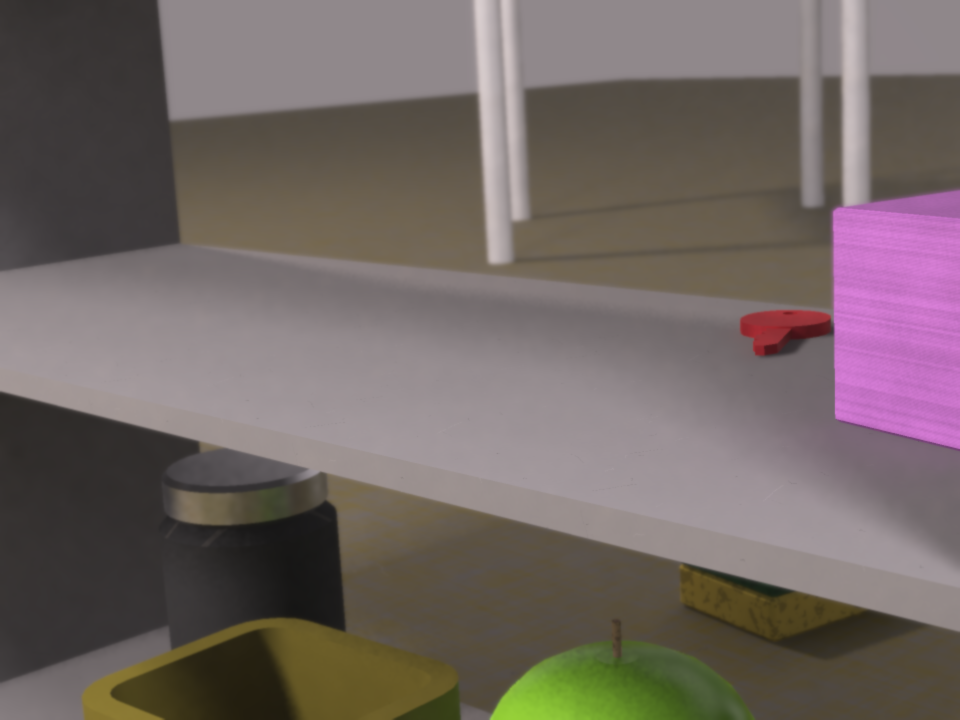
the camera and the surface at column 162, row 645 less than 2 m apart? (Y/N)
Y
How much farther away does the surface at column 334, row 652 sit than the key at column 782, row 328 (metres)? Reply in plain English.
0.084 m behind.
Is the gap between the camera and the surface at column 687, row 112 smaller than 3 m? (Y/N)
N
Judging from the image, how far is the key at column 782, row 328 from the surface at column 309, row 278 (metres)? Reply in plain English.
Estimated: 0.204 m.
Which of these two is further from the camera: the surface at column 563, row 182, the surface at column 53, row 257? Reply in plain English.
The more distant is the surface at column 563, row 182.
Estimate depth: the surface at column 309, row 278. Use metres. Reply in plain English.
Estimated at 0.562 m.
